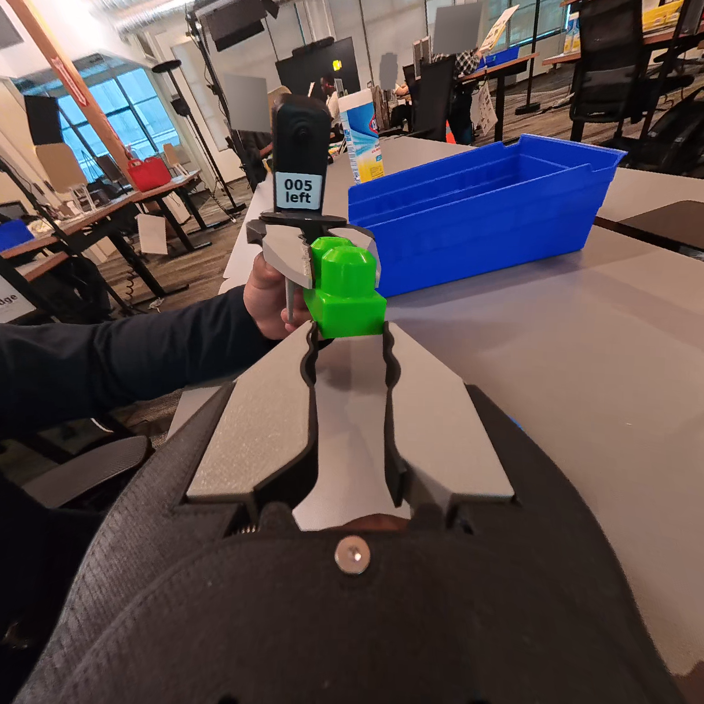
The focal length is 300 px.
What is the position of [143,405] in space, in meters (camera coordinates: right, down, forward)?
(-1.159, 0.297, 1.642)

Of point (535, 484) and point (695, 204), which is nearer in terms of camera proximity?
point (535, 484)

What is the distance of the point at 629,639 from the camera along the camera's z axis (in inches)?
1.74

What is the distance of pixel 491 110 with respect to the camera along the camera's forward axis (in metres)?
3.378

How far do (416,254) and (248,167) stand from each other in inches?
71.56

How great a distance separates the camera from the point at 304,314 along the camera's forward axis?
10.09 inches

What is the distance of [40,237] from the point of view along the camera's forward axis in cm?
162.0

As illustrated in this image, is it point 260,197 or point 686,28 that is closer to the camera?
point 260,197

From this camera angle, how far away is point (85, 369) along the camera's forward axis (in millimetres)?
339

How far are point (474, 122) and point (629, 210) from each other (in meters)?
4.685

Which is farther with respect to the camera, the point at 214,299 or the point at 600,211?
the point at 600,211

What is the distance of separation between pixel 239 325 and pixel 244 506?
11.81 inches

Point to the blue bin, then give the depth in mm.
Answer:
(476, 228), 335 mm

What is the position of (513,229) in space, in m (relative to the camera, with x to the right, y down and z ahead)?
(0.186, -0.141, 0.339)

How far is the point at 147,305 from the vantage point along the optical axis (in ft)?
9.244

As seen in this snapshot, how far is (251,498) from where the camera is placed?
0.062 metres

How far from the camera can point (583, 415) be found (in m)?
0.215

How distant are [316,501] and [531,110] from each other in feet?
21.545
